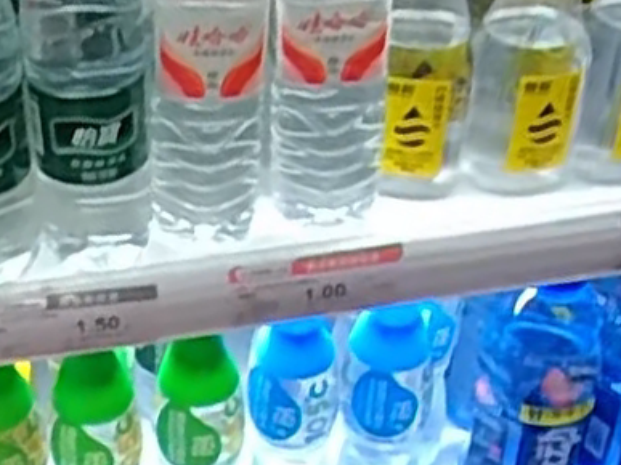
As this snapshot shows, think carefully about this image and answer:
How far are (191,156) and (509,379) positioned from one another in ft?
1.03

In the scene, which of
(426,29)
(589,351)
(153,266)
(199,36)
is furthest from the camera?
(589,351)

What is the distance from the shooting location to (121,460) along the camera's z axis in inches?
27.50

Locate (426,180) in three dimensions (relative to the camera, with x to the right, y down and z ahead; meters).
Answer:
(0.070, -0.032, 0.672)

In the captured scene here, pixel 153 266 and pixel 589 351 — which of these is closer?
pixel 153 266

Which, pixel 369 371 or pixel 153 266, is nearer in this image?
pixel 153 266

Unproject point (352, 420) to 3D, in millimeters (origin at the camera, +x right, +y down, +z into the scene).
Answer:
(29, 135, 781)

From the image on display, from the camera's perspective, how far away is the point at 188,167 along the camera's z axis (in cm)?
59.5

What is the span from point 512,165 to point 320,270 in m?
0.14

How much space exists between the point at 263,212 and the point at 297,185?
0.083ft

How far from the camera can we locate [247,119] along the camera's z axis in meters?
0.58

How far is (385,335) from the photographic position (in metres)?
0.72

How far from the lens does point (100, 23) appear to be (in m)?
0.53

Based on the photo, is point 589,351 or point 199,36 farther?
point 589,351

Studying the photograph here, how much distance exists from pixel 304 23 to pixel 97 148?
0.413ft

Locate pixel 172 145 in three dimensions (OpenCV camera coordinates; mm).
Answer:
(-76, -48, 584)

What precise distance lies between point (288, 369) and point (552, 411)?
0.631 feet

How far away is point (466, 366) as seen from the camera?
902 mm

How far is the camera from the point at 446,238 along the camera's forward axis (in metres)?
0.65

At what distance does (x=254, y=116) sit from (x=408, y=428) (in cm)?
27.8

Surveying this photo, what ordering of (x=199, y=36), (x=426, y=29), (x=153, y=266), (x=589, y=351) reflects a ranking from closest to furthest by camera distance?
(x=199, y=36), (x=153, y=266), (x=426, y=29), (x=589, y=351)

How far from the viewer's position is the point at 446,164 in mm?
711

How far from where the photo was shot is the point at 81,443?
0.68 meters
